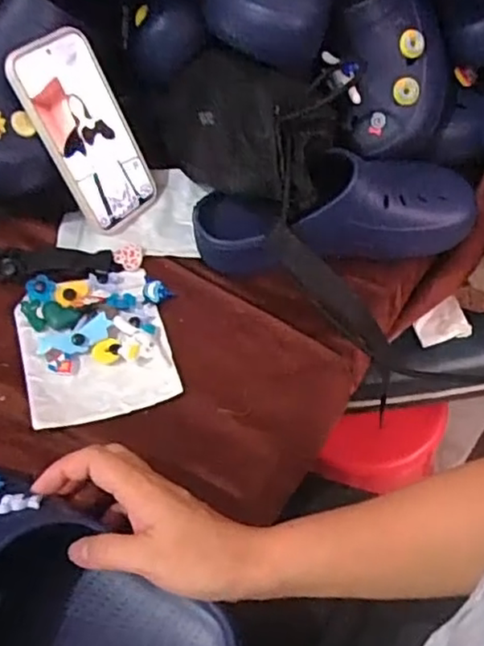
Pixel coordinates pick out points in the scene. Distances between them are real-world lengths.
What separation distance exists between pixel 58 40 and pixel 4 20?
0.144ft

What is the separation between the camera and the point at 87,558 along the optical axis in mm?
393

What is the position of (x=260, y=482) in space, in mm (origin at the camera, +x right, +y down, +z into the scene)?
(15, 121, 478)

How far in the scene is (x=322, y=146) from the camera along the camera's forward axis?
0.56m

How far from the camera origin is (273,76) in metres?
0.56

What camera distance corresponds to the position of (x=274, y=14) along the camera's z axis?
531 mm

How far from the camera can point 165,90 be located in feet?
2.12

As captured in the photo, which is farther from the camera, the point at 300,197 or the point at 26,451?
the point at 300,197

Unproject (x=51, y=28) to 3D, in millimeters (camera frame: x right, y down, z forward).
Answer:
(-161, -249, 562)

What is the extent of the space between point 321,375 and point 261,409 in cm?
6.1

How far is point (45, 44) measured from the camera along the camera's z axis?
0.56 meters

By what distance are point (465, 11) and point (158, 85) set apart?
298mm

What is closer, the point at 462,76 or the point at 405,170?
the point at 405,170

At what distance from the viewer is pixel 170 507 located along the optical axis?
38.2cm

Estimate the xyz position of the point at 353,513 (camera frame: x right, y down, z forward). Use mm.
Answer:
(72, 123, 401)

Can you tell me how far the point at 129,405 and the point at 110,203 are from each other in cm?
21.0

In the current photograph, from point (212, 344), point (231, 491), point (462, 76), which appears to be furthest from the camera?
point (462, 76)

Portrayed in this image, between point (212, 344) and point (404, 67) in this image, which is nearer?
point (212, 344)

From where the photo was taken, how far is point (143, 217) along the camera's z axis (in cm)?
63.7

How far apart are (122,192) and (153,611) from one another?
0.38 metres

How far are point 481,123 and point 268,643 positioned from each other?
0.53 m

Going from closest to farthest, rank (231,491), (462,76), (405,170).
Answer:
(231,491)
(405,170)
(462,76)

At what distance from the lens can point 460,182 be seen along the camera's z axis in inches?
23.94
